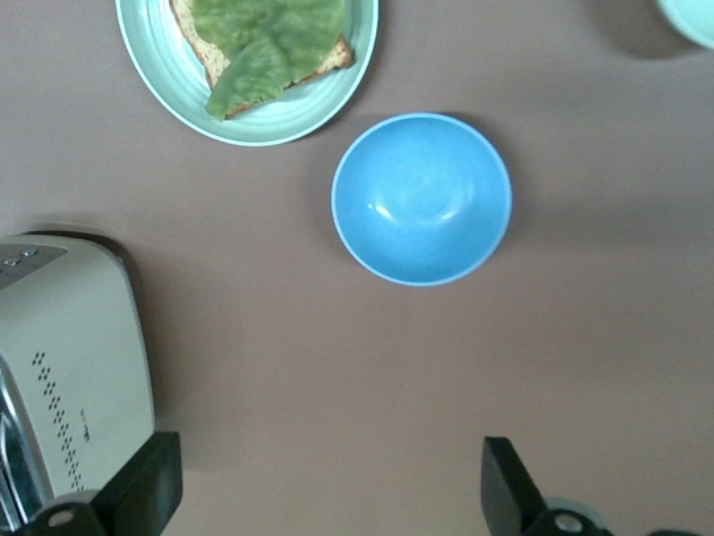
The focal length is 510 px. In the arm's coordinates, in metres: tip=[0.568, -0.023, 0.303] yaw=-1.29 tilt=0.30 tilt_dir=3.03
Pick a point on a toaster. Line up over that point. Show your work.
Toaster: pixel (45, 390)
Going straight down, the gripper lands at: (391, 221)
Gap right in the image ≈ -0.250 m
Gap up in the image ≈ -0.095 m
Image right, in the arm's axes = (cos(yaw), sin(yaw)) = (cos(-1.29), sin(-1.29)) = (0.277, -0.961)
Image up, in the arm's axes = (-sin(yaw), cos(yaw)) = (0.961, 0.277)
Move = gap right · image right + gap up · image up = -0.250 · (0.277, -0.961) + (-0.095) · (0.961, 0.277) = (-0.161, 0.214) m
Goal = tip + move = (0.568, -0.023) + (-0.161, 0.214) = (0.407, 0.191) m
Length of the move = √((-0.161)² + 0.214²) = 0.268 m
Lined up already (within 0.02 m)? 0.268 ≥ 0.02, so no
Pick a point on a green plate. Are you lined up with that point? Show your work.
Green plate: pixel (170, 70)
Going straight down, the gripper lands at: (391, 221)
Gap right in the image ≈ -0.177 m
Gap up in the image ≈ 0.126 m
Image right, in the arm's axes = (cos(yaw), sin(yaw)) = (cos(-1.29), sin(-1.29)) = (0.277, -0.961)
Image up, in the arm's axes = (-sin(yaw), cos(yaw)) = (0.961, 0.277)
Move = gap right · image right + gap up · image up = -0.177 · (0.277, -0.961) + 0.126 · (0.961, 0.277) = (0.072, 0.205) m
Goal = tip + move = (0.568, -0.023) + (0.072, 0.205) = (0.640, 0.182) m
Length of the move = √(0.072² + 0.205²) = 0.217 m
Lined up (within 0.02 m)? 0.217 ≥ 0.02, so no
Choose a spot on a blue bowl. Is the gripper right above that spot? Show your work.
Blue bowl: pixel (420, 193)
Going straight down, the gripper lands at: (391, 221)
Gap right in the image ≈ 0.025 m
Gap up in the image ≈ 0.025 m
Image right, in the arm's axes = (cos(yaw), sin(yaw)) = (cos(-1.29), sin(-1.29)) = (0.277, -0.961)
Image up, in the arm's axes = (-sin(yaw), cos(yaw)) = (0.961, 0.277)
Move = gap right · image right + gap up · image up = 0.025 · (0.277, -0.961) + 0.025 · (0.961, 0.277) = (0.031, -0.017) m
Goal = tip + move = (0.568, -0.023) + (0.031, -0.017) = (0.599, -0.040) m
Length of the move = √(0.031² + (-0.017)²) = 0.035 m
Lined up (within 0.02 m)? 0.035 ≥ 0.02, so no
